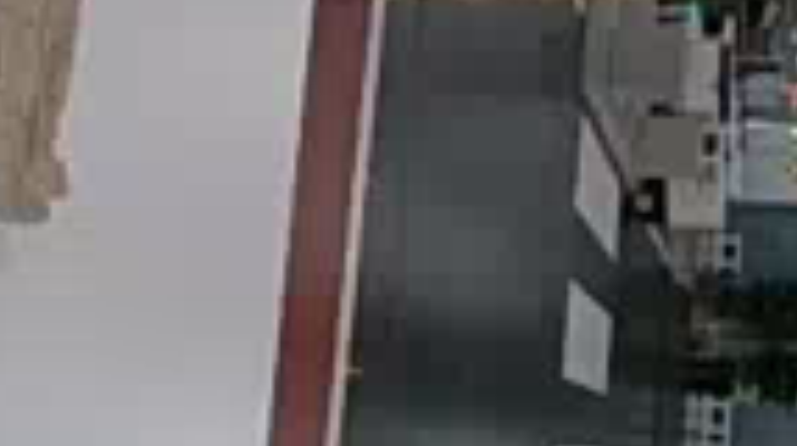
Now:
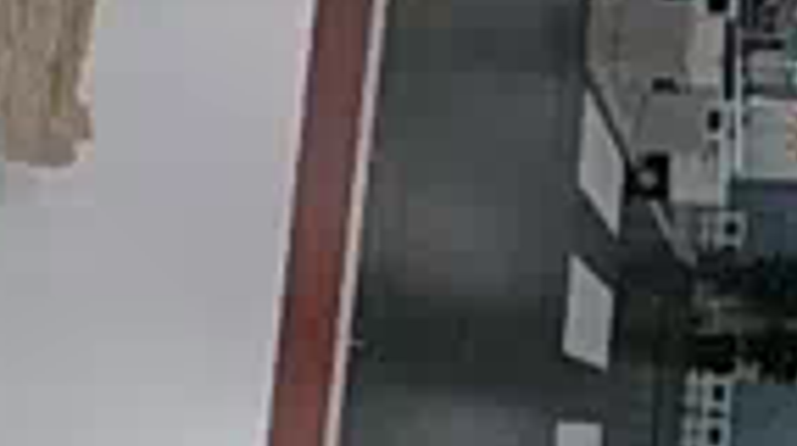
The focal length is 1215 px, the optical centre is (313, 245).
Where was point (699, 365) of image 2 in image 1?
[698, 388]
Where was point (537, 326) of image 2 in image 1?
[536, 350]
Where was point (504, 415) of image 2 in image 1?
[503, 440]
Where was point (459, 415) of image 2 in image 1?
[458, 442]
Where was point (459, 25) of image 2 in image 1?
[456, 51]
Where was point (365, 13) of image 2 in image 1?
[360, 40]
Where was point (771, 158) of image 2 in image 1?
[768, 181]
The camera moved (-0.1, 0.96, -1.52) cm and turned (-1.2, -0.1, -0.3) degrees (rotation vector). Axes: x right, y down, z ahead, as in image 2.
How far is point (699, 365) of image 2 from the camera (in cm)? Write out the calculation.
Same point in image 1: (698, 388)
Lens distortion: small
With the camera's turn undone = (698, 388) rotated by (1.2, 0.1, 0.3) degrees = (699, 364)
Disparity in y = 364 - 365 = -1 px, too small to triangulate
Estimated depth ≈ 1180.0 cm
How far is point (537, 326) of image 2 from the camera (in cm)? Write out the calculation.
Same point in image 1: (536, 350)
Lens distortion: small
With the camera's turn undone = (536, 350) rotated by (1.2, 0.1, 0.3) degrees = (537, 326)
Disparity in x = 537 - 537 = 0 px, too small to triangulate
Estimated depth ≈ 599.8 cm
